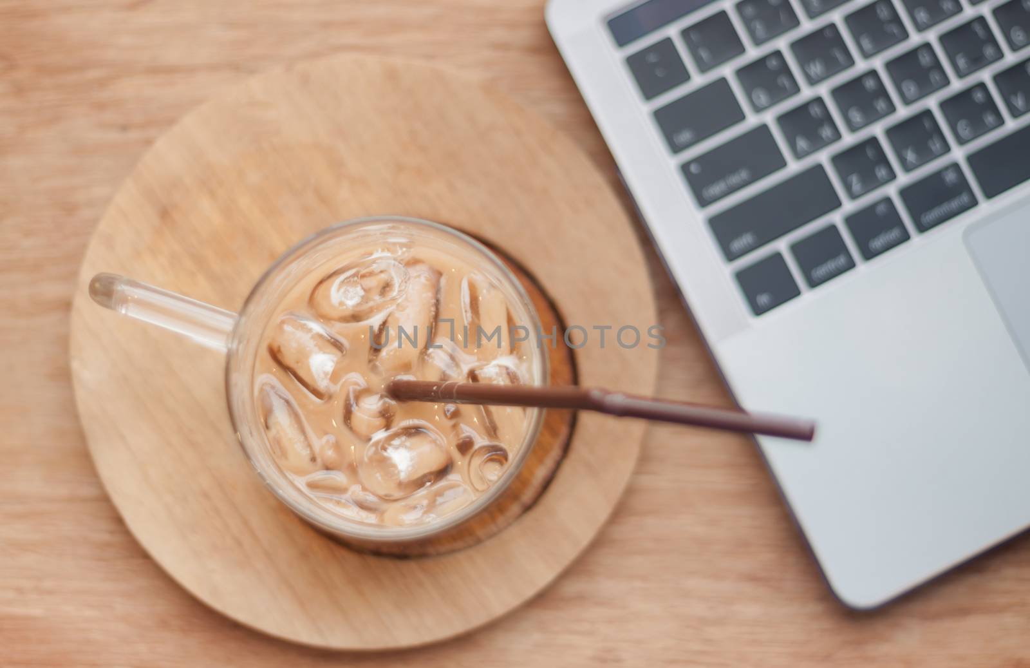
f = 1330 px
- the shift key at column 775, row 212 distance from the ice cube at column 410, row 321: 115 millimetres
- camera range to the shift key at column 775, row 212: 402 millimetres
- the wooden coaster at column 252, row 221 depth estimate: 405 millimetres
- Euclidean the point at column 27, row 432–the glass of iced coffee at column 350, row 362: 109 millimetres
